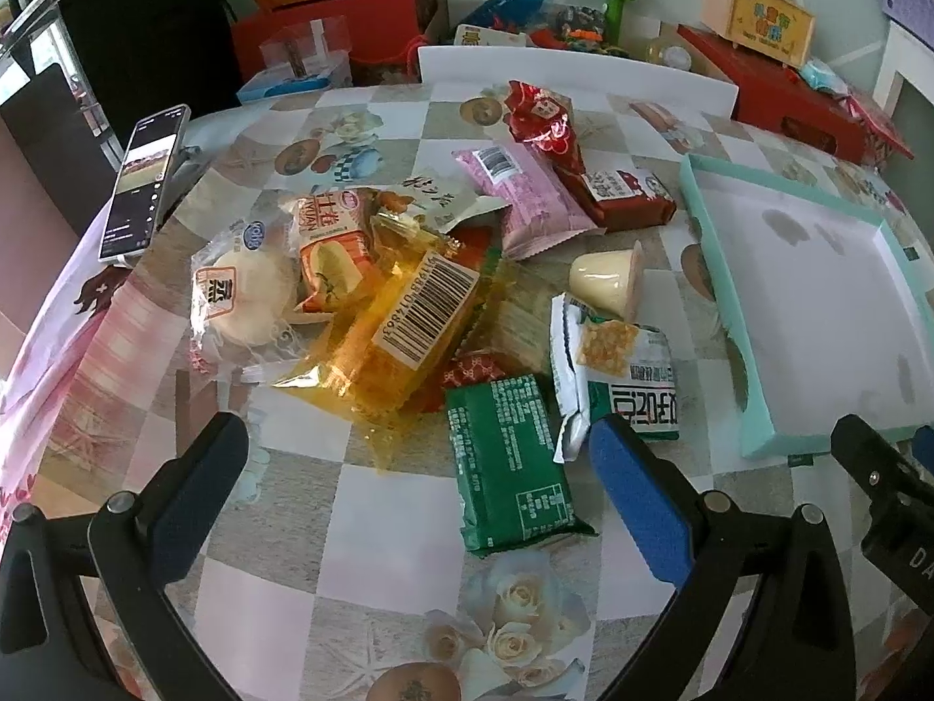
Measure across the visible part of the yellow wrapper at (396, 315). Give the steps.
Actual size ≈ 9.2 cm
Edge pixels: (337, 414), (444, 236)
Size in pixels = sqrt((444 - 337)^2 + (414 - 236)^2) = 208 px
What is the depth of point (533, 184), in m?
0.23
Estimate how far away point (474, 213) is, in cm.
22.4
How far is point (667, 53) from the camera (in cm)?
39.4
